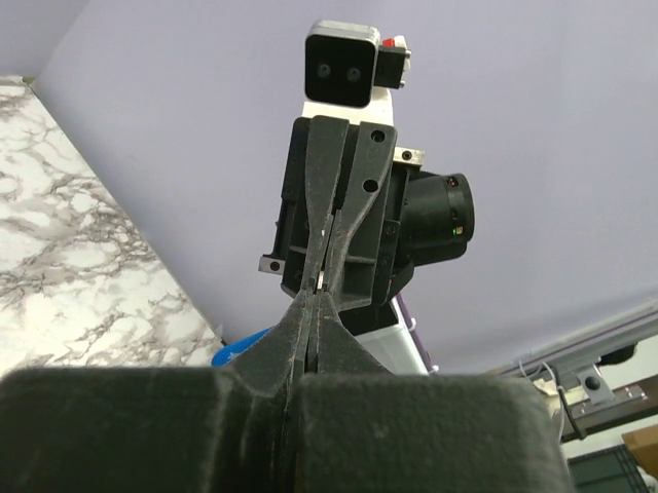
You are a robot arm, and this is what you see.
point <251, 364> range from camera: 3.2 inches
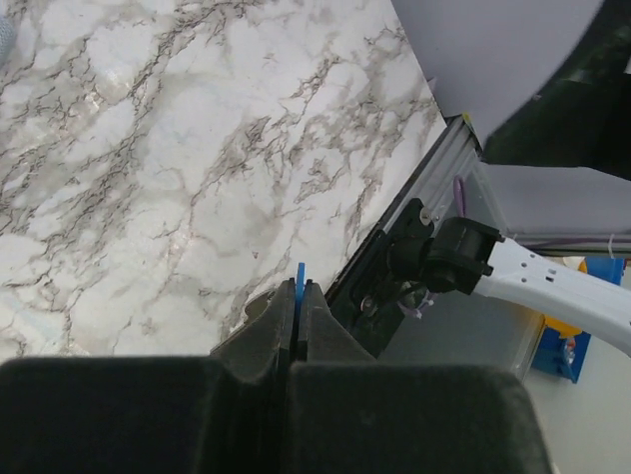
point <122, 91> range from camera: 13.6 inches
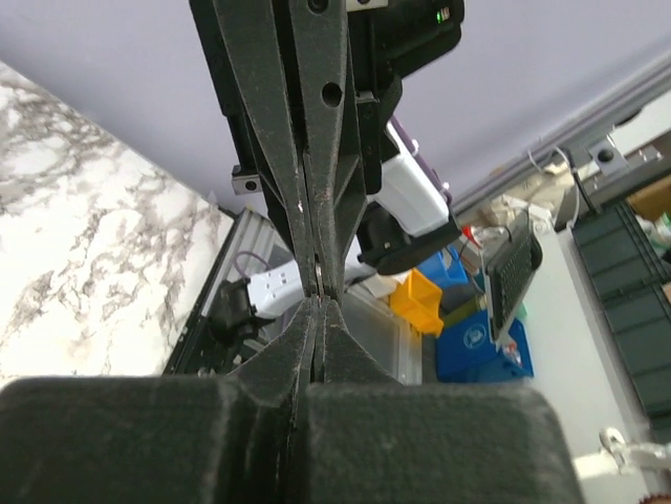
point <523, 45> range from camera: 24.2 inches
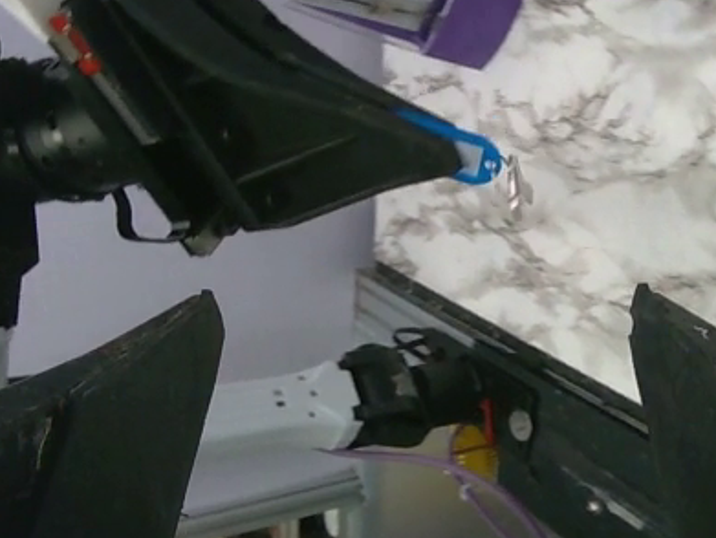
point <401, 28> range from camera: 24.8 inches
